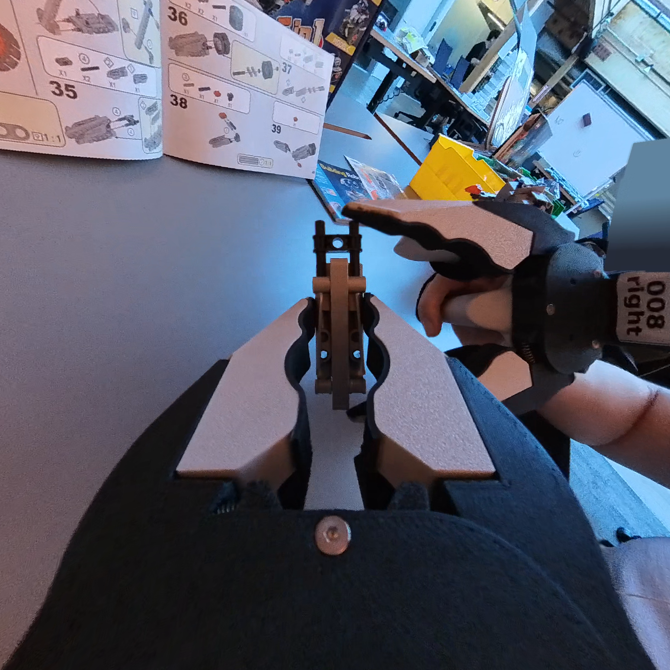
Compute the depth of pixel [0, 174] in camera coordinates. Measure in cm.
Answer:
about 18.1 cm
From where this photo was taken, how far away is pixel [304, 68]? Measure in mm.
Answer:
about 302 mm
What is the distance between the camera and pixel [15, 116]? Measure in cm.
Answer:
about 18.1 cm
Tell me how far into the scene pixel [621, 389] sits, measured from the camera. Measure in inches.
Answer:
about 12.0 in
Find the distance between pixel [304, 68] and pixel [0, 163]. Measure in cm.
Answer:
about 27.0 cm
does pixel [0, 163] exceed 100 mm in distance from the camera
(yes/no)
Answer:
yes
